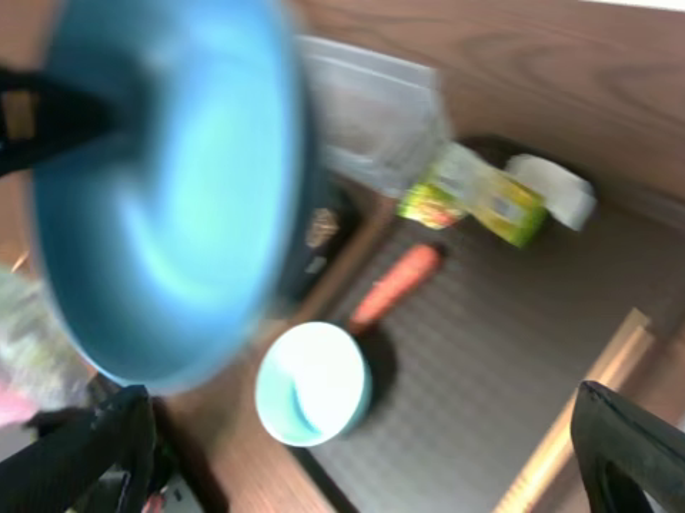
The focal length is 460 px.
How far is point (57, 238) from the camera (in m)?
0.260
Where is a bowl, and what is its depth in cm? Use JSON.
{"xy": [313, 385], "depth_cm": 49.6}
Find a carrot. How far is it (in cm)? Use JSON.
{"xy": [415, 268], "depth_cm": 48.3}
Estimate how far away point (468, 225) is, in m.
0.502
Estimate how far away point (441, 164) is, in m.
0.495
